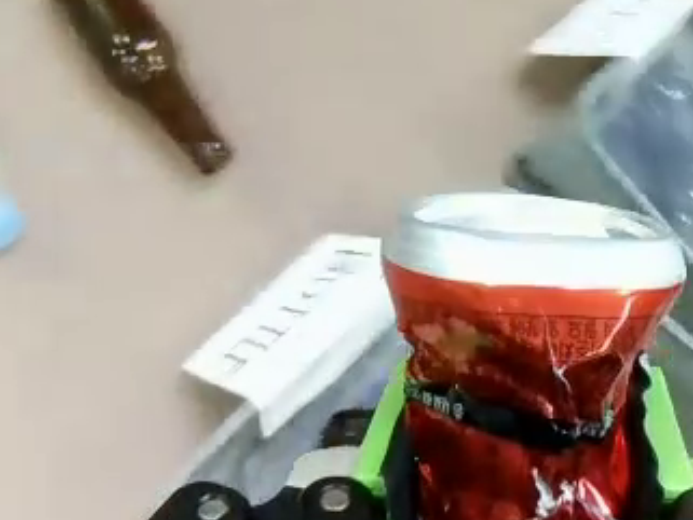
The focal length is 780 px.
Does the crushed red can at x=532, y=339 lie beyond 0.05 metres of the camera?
yes
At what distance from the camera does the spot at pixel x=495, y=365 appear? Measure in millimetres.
120 millimetres
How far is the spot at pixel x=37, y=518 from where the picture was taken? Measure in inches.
16.0 inches
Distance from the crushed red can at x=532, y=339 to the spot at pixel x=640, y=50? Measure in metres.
0.479 metres
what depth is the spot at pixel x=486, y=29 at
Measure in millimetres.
634 millimetres
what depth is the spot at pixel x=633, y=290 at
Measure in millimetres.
113 millimetres
